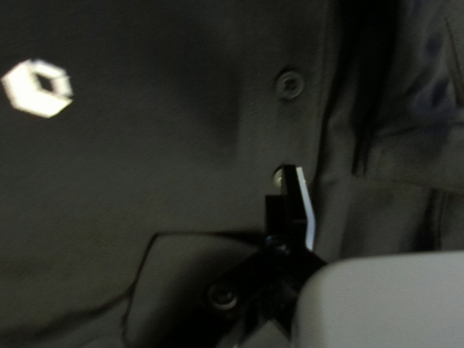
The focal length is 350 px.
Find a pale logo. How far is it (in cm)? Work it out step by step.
Position in the image: (41, 101)
Edges: (10, 102), (66, 75)
Span in the image = sqrt((66 - 10)**2 + (102 - 75)**2) = 62 px
Physical span ~ 2.3 cm
Depth = focal length * physical span / span in the image = 350 * 2.3 / 62 = 13.0 cm
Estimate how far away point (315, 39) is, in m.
0.144
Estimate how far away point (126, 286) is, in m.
0.194
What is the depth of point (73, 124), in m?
0.141
